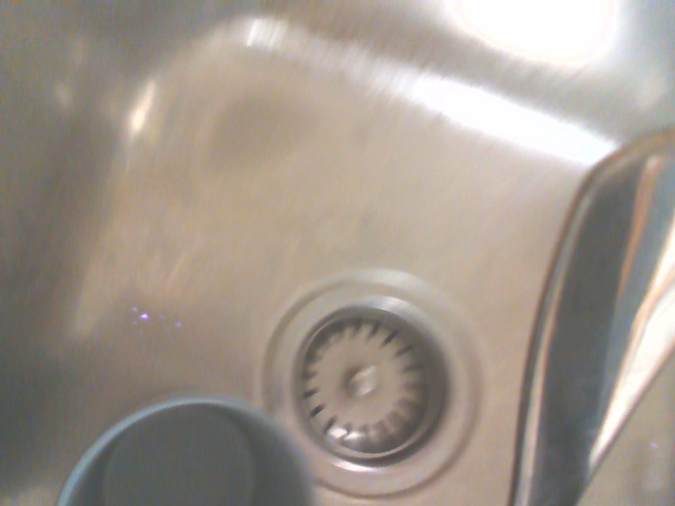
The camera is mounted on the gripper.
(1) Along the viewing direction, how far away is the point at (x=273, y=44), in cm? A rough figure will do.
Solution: 37 centimetres
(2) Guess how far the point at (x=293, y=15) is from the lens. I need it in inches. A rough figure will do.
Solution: 15 inches
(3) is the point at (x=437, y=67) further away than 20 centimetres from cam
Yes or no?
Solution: yes
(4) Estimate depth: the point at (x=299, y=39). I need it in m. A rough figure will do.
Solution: 0.37 metres
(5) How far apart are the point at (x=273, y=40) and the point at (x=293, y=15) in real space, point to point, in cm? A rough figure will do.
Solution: 2 centimetres
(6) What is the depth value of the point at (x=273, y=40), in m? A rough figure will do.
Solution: 0.37 metres
